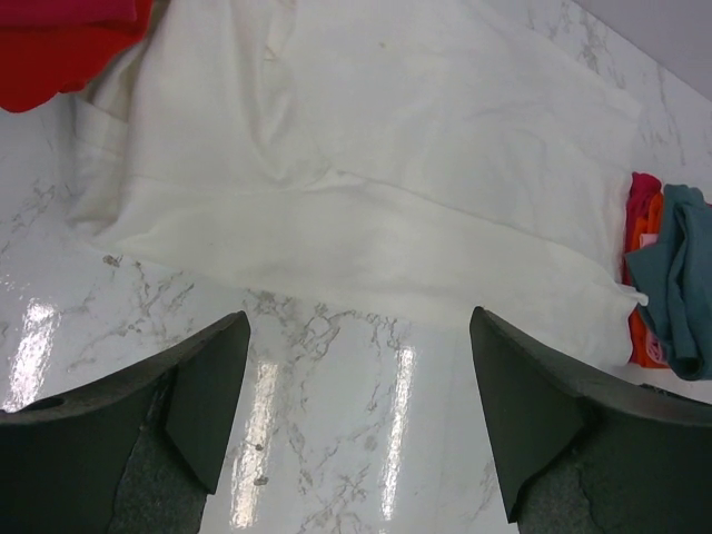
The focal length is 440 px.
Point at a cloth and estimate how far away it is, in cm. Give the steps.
Location: (671, 269)
Opposite edges: (669, 186), (669, 364)
Apparent span = 364 - 186 = 178 px
Real span: about 20.4 cm
Distance from the camera = focal length * real span / apparent span = 440 * 20.4 / 178 = 50.4 cm
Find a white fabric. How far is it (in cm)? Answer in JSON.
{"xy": [347, 186], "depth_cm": 36.8}
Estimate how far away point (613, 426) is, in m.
0.065
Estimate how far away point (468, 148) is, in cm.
43.5
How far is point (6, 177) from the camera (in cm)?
26.1
